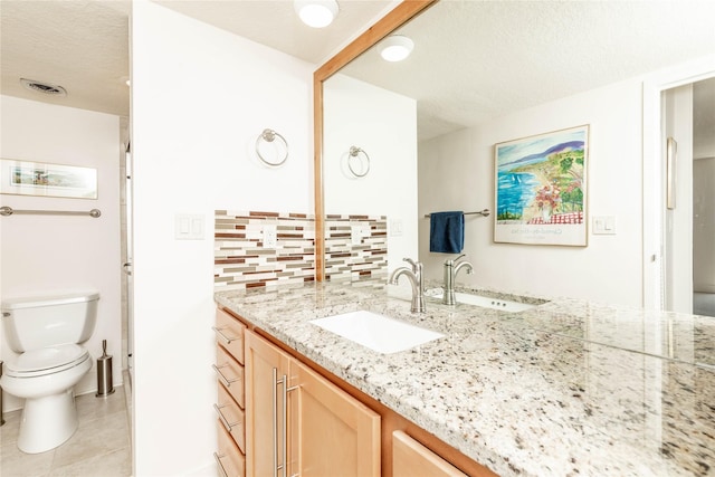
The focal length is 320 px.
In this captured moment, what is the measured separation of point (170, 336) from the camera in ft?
4.61

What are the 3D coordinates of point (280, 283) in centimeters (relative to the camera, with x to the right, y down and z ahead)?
(-41, 24, 170)

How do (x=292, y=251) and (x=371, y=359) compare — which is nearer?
(x=371, y=359)

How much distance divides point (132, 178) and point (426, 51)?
4.27ft

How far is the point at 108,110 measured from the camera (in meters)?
2.32

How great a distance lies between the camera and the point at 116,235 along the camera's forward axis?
2393 millimetres

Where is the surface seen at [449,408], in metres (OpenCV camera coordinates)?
(0.14, 0.26, 0.50)

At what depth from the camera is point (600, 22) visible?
2.53 feet

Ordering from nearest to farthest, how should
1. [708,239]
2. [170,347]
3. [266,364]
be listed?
[708,239], [266,364], [170,347]

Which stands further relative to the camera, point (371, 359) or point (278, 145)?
point (278, 145)

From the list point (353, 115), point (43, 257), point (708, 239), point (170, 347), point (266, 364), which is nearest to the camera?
point (708, 239)

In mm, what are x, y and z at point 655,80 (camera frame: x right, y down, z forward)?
(652, -345, 700)

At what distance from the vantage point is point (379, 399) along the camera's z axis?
0.57m

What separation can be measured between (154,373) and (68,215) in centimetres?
160

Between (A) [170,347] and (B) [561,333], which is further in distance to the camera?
(A) [170,347]

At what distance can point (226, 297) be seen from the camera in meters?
1.39

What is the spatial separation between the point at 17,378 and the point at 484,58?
2577mm

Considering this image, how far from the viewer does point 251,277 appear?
1.61 metres

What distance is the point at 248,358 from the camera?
3.66 ft

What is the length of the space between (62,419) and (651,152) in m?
2.80

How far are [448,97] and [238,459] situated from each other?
1.55 m

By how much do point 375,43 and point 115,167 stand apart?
2.16 m

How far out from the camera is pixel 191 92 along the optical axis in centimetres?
146
